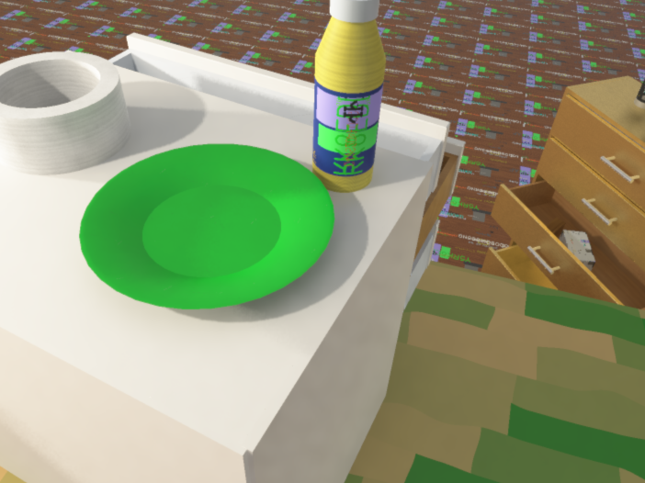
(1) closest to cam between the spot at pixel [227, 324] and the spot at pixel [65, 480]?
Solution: The spot at pixel [227, 324]
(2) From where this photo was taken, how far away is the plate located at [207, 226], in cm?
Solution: 37.5 centimetres
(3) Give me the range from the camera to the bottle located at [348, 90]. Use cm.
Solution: 35.5 centimetres
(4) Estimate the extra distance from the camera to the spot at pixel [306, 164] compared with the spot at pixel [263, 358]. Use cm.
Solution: 13.1 centimetres
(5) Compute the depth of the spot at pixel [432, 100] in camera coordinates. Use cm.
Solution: 285.1 centimetres
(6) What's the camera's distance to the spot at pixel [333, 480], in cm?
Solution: 52.9 centimetres
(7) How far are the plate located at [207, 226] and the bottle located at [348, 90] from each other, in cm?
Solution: 12.9 centimetres
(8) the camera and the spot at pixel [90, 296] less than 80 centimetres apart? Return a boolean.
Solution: True
